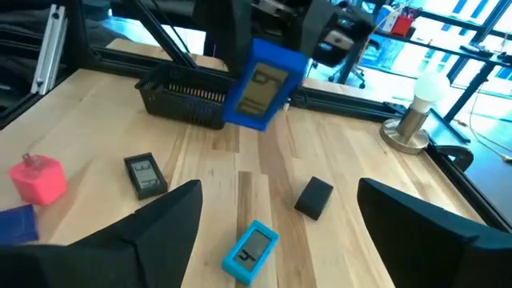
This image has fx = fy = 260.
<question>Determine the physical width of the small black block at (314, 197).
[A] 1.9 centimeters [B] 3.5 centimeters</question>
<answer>[B] 3.5 centimeters</answer>
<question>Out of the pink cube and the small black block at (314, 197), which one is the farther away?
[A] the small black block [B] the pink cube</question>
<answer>[A] the small black block</answer>
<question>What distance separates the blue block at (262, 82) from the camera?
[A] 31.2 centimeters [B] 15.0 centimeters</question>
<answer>[B] 15.0 centimeters</answer>
